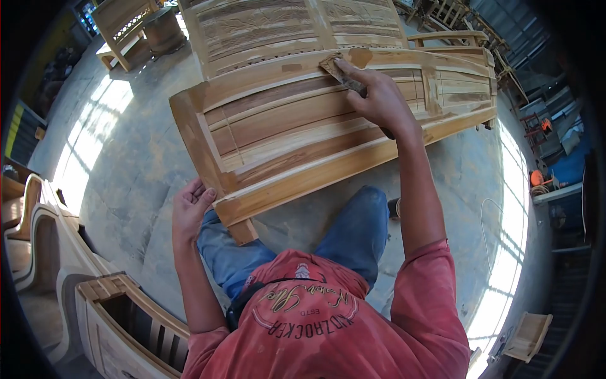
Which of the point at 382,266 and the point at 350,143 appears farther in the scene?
the point at 382,266

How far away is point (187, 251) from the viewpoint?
301 mm

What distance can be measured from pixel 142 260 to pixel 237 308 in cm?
78.6

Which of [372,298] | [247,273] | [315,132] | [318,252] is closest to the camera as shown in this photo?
[315,132]

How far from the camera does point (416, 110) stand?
1.284 ft

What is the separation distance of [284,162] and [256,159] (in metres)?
0.049

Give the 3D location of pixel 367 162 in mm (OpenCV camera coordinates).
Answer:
(138, -75, 383)

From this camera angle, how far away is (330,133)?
1.132 feet

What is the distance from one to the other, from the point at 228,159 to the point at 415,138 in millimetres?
301

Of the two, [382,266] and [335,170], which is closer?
[335,170]

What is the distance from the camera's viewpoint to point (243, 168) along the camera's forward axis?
0.323 m

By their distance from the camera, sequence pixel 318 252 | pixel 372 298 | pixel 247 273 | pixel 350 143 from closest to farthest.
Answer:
pixel 350 143, pixel 247 273, pixel 318 252, pixel 372 298

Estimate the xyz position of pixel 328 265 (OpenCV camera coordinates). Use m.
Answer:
(0.077, 0.184, 0.510)

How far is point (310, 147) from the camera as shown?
34.6 cm

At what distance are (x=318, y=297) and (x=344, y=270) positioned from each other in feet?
0.605

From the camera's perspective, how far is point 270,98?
0.284m

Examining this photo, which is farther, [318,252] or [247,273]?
[318,252]

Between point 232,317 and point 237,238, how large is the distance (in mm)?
241

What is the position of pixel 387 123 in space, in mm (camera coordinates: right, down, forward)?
(122, -107, 243)

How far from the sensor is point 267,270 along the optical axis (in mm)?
510

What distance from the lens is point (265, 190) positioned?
343 mm

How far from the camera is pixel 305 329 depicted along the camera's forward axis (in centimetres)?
24.3

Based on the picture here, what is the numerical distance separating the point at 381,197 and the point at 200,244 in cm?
57.4
